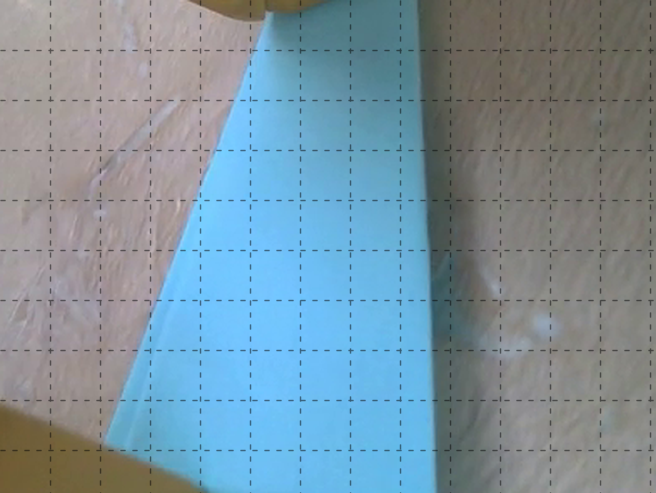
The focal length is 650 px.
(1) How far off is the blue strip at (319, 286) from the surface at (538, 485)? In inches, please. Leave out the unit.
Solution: 1.3
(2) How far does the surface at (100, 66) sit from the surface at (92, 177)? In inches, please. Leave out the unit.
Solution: 0.8
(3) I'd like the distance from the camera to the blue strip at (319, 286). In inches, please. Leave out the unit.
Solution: 3.2
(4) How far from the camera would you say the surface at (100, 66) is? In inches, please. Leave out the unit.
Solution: 4.5
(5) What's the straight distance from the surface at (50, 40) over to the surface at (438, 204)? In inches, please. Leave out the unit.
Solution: 3.7
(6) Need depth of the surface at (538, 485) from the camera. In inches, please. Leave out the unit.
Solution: 2.6
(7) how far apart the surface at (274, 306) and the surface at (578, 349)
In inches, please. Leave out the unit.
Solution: 1.4
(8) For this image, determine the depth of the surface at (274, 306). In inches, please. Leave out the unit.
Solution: 3.3
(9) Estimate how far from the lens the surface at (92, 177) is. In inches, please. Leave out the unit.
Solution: 4.4
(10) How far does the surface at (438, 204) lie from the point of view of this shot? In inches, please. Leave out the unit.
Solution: 3.0
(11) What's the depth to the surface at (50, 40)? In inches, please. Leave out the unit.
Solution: 5.0
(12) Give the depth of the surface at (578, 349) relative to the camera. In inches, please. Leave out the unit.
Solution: 2.6
